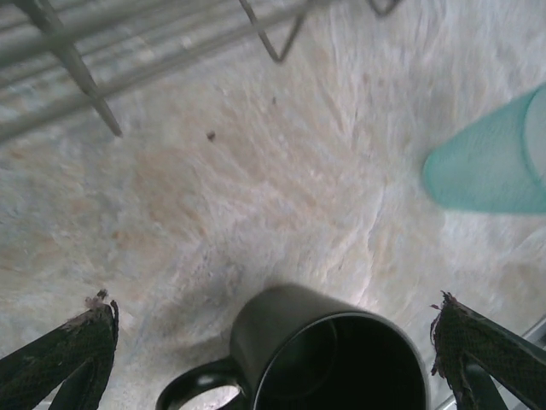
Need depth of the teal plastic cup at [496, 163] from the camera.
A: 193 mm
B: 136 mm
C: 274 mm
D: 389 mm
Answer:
A
